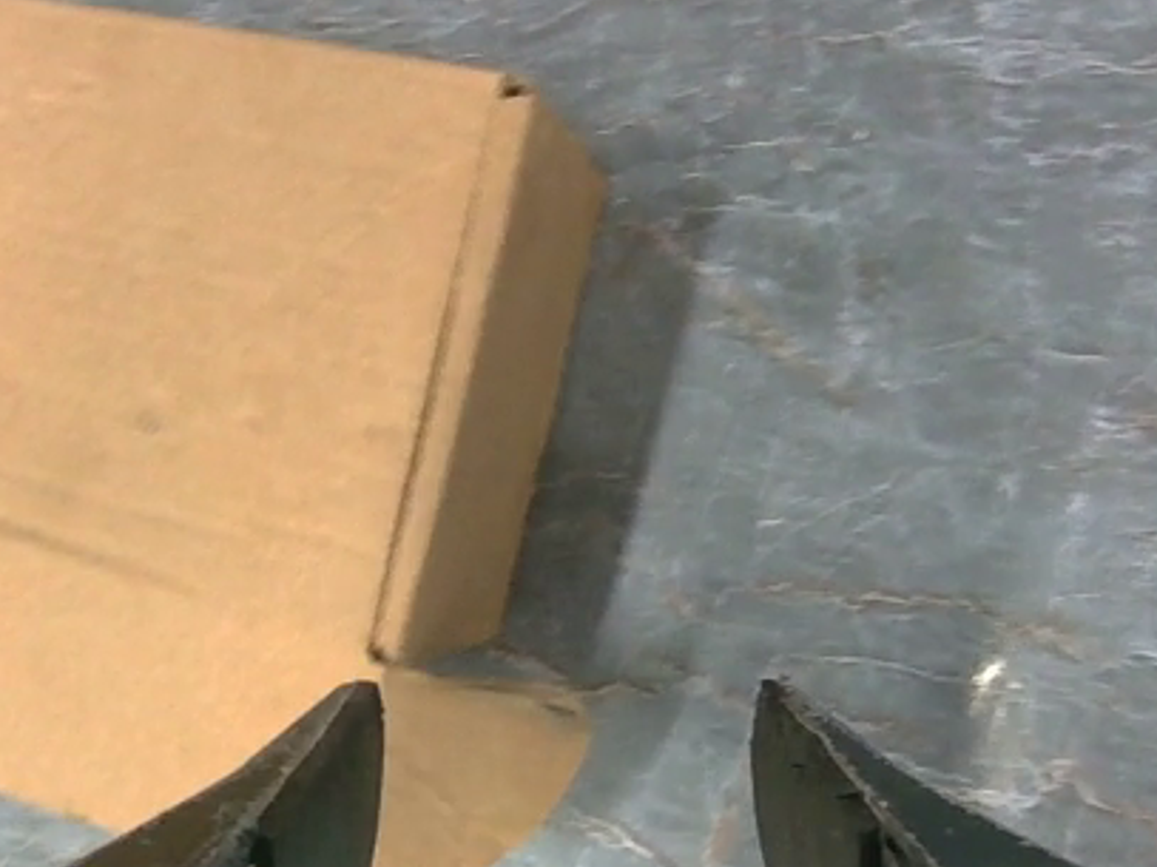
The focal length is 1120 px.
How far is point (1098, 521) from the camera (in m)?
0.20
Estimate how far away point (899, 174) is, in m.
0.20
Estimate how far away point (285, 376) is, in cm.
17.7
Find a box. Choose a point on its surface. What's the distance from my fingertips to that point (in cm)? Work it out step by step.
Where the fingertips would meet: at (563, 712), depth ~ 14.9 cm
Box: at (120, 348), depth ~ 18.5 cm
Ahead = object depth - fingertip depth = 18.5 - 14.9 = 3.6 cm
Right of the fingertips ~ -7.5 cm
Down from the fingertips ~ -5.6 cm
Total distance = sqrt(ahead**2 + right**2 + down**2) = sqrt(3.6**2 + (-7.5)**2 + (-5.6)**2) = 10.0 cm
